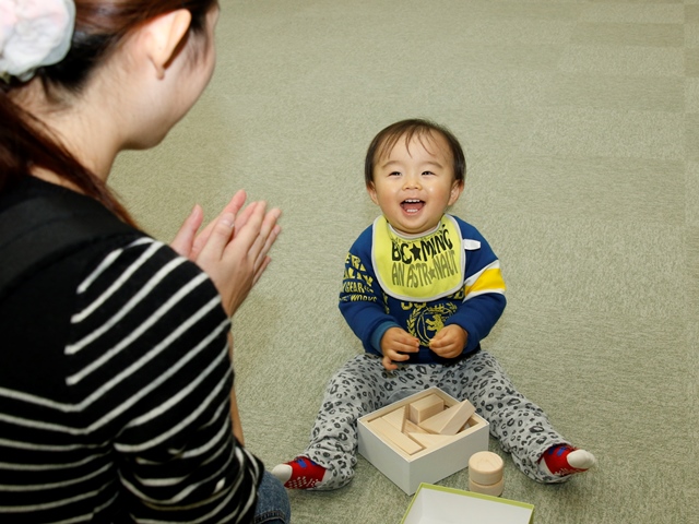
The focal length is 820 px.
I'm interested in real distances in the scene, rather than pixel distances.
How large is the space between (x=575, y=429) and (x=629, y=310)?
17.4 inches

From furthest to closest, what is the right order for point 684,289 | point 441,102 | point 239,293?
point 441,102
point 684,289
point 239,293

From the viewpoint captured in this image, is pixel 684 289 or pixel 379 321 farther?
pixel 684 289

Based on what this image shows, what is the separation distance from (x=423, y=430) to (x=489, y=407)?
0.14 metres

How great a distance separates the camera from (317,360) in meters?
1.85

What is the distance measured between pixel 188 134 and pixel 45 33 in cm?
237

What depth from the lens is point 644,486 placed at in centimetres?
146

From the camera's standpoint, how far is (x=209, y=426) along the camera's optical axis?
736mm

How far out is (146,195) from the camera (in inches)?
104

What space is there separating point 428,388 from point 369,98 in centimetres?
188

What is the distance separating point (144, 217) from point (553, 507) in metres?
1.55

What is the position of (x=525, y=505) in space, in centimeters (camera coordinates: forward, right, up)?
(130, 28, -39)

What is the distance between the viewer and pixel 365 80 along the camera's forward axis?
3486mm

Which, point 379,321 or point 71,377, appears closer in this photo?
point 71,377

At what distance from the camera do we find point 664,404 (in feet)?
5.42

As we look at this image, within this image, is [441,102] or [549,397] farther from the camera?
[441,102]

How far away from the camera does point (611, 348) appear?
1.82 meters

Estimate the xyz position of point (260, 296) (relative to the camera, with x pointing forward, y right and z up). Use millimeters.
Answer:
(2084, -225, -87)

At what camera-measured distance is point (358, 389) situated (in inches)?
63.7

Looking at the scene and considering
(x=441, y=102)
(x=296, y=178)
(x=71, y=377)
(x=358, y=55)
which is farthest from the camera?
(x=358, y=55)

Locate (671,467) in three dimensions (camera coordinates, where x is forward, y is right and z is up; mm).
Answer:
(1500, 586, -375)

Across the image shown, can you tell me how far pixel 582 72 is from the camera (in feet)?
11.2

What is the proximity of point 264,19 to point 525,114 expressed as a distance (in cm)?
193
